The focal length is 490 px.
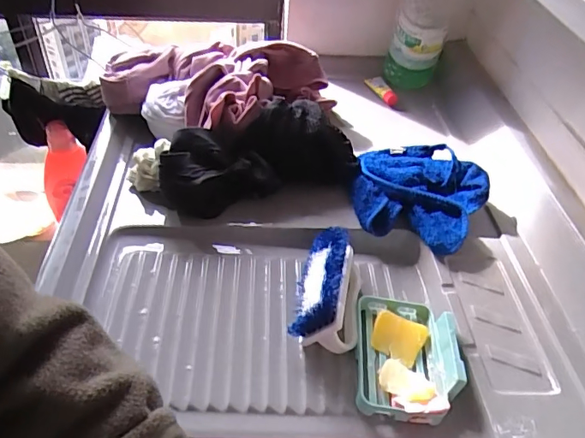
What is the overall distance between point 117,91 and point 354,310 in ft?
1.62

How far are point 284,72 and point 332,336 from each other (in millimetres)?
465

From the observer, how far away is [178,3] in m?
1.11

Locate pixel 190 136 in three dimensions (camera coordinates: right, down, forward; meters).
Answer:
(-0.137, -0.111, 0.647)

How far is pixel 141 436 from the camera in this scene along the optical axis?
0.31 m

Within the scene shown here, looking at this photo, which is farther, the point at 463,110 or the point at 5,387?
the point at 463,110

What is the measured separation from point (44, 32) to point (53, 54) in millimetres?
53

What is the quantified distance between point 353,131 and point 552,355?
0.47 m

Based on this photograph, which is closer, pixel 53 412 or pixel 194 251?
pixel 53 412

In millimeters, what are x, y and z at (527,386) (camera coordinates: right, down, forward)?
(246, 176, 522)

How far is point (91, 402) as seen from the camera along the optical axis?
0.30 meters

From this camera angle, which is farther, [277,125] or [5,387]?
[277,125]

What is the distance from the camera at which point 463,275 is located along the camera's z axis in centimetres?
63.4

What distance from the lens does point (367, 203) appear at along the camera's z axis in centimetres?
67.9

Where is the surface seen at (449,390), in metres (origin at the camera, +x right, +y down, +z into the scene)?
(0.161, 0.176, 0.507)

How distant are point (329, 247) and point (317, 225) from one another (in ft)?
0.30

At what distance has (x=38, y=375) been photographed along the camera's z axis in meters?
0.30

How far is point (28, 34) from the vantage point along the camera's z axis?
3.767 feet

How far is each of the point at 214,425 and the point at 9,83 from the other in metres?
1.12

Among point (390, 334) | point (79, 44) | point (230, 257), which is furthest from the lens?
point (79, 44)

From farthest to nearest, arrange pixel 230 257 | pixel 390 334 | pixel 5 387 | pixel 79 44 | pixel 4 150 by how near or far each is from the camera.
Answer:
pixel 4 150
pixel 79 44
pixel 230 257
pixel 390 334
pixel 5 387

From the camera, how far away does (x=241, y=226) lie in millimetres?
665

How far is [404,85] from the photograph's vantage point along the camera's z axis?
38.99 inches
